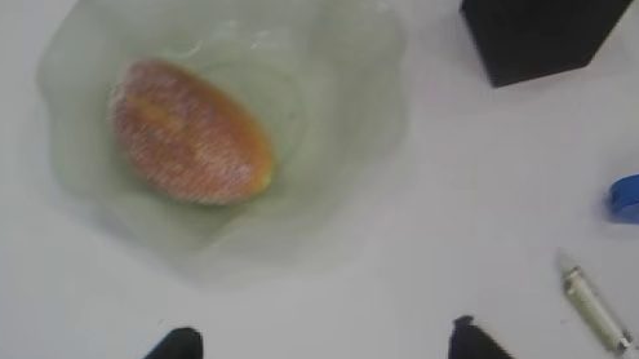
Query: How far should the jaws open to grab the bread seen at 185,134?
Result: 2.6 in
Query: How long is the bread seen at 185,134, as best you can tell?
Result: 4.2 in
Query: what is distance of the bread seen at 185,134 to the camera
Result: 13.9 in
